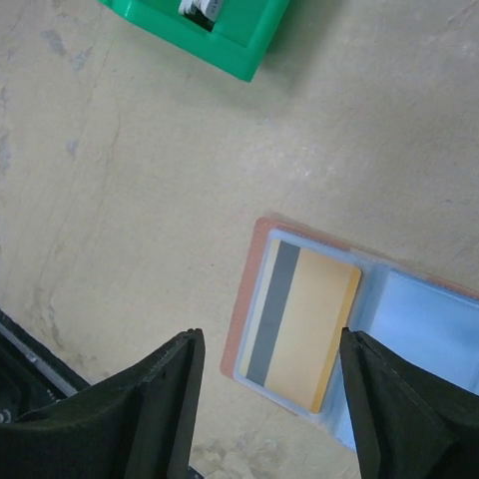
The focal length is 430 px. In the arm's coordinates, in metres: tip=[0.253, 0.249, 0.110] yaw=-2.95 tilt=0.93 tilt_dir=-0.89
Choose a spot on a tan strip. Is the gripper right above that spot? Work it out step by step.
Tan strip: pixel (321, 279)
Spot straight below the gripper: (364, 293)
Offset right in the picture ≈ -0.023 m
Offset up in the picture ≈ 0.007 m
Picture right, in the arm's axes = (cos(yaw), sin(yaw)) = (cos(-2.95), sin(-2.95)) = (-0.982, -0.190)
Picture up, in the arm's axes = (-sin(yaw), cos(yaw)) = (0.190, -0.982)
Move = offset right * picture right + offset up * picture up = -0.023 * (-0.982, -0.190) + 0.007 * (0.190, -0.982) = (0.024, -0.003) m
Target = tip + move = (0.253, 0.249) + (0.024, -0.003) = (0.277, 0.246) m
Length of the move = sqrt(0.024^2 + (-0.003)^2) = 0.024 m
Lined up (within 0.02 m)? 0.024 >= 0.02, so no
